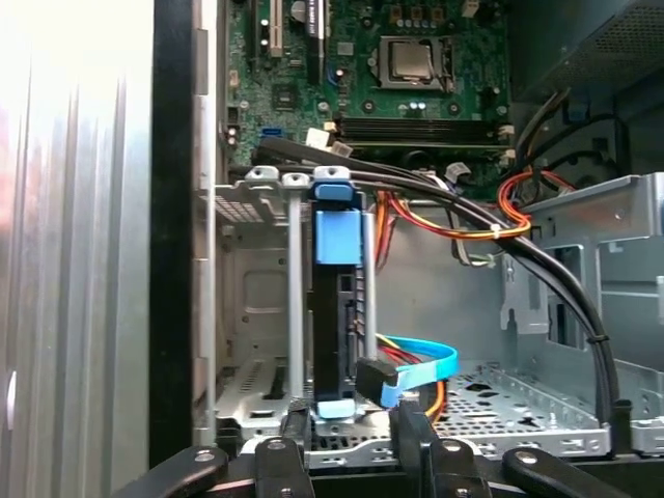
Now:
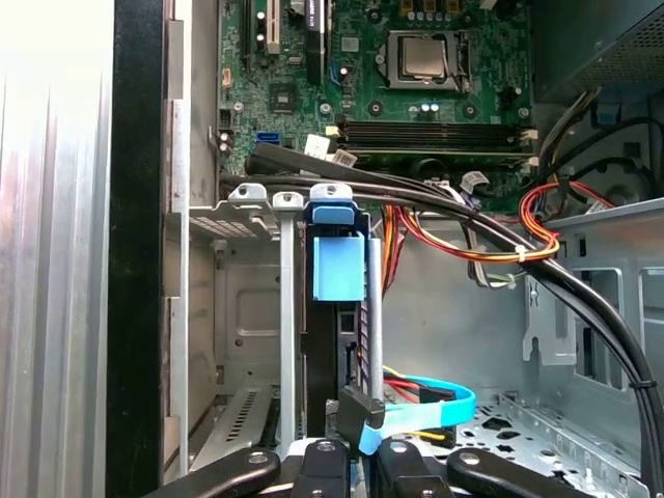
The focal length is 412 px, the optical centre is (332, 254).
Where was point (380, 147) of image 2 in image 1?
[373, 141]
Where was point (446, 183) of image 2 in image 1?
[432, 173]
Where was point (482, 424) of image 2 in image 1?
[465, 388]
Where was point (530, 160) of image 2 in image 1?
[507, 152]
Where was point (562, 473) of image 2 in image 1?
[531, 419]
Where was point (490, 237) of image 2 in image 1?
[470, 218]
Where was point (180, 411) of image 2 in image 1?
[207, 356]
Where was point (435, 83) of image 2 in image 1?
[422, 84]
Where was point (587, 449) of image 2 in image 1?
[553, 399]
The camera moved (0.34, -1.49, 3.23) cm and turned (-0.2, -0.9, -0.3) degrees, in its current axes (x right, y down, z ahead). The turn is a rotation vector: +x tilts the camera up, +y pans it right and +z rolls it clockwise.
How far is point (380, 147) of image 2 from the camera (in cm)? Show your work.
Same point in image 1: (373, 141)
Lens distortion: small
Without the rotation = (373, 141) rotated by (0.2, 0.9, 0.3) degrees = (380, 139)
Parallax in y = 139 - 147 = -8 px, too small to triangulate
Depth ≈ 30.7 cm
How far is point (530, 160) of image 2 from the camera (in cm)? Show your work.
Same point in image 1: (507, 152)
Lens distortion: small
Without the rotation = (507, 152) rotated by (0.2, 0.9, 0.3) degrees = (515, 151)
Parallax in x = 515 - 530 = -15 px
Pixels from centre = 515 - 332 = 183 px
Depth = (focal length × move right - pixels from centre × move ahead) / parallax = (412 × 0.34 - 183 × 3.23) / (-15) = (140.08 - 591.09) / (-15) = -451.01 / (-15) = 30.1 cm
